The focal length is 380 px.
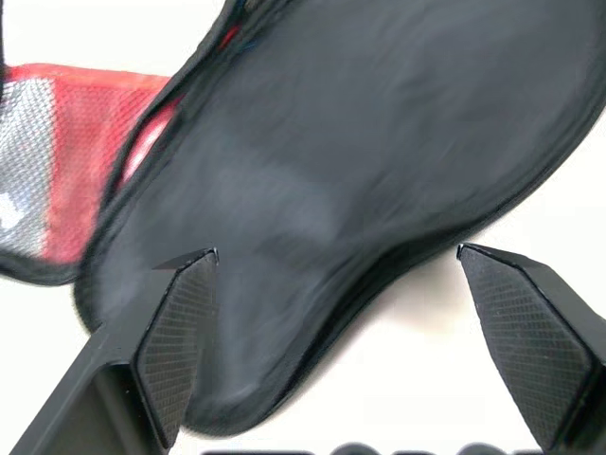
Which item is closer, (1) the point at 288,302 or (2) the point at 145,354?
(2) the point at 145,354

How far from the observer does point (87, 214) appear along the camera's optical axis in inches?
8.04

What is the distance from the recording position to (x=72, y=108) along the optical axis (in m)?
0.221

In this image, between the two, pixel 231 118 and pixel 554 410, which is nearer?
pixel 554 410

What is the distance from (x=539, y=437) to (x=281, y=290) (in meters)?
0.104

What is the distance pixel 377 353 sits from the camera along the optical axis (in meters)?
0.144

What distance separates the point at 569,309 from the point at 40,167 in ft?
0.848

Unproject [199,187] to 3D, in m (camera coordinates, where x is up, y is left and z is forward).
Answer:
(0.020, 0.050, 0.189)

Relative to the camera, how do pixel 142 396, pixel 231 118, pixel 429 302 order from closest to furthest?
pixel 142 396
pixel 429 302
pixel 231 118

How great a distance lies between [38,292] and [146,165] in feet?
0.303

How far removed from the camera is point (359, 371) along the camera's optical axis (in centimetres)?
14.3

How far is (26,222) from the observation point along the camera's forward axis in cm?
21.4

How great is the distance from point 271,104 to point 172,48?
0.076 m

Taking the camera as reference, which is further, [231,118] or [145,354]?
[231,118]

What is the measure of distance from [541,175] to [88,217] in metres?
0.218

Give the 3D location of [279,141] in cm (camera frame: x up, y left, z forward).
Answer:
(4.2, 0.9, 18.3)

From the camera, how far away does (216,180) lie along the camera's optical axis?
0.614 feet

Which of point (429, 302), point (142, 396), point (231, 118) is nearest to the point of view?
point (142, 396)

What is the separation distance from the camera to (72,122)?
0.220 metres

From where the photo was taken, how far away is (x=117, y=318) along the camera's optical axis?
0.227 feet

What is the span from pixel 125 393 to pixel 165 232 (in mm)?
135

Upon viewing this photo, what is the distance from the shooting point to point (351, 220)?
0.507 feet

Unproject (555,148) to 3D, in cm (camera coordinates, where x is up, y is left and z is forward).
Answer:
(3.1, -10.2, 14.6)
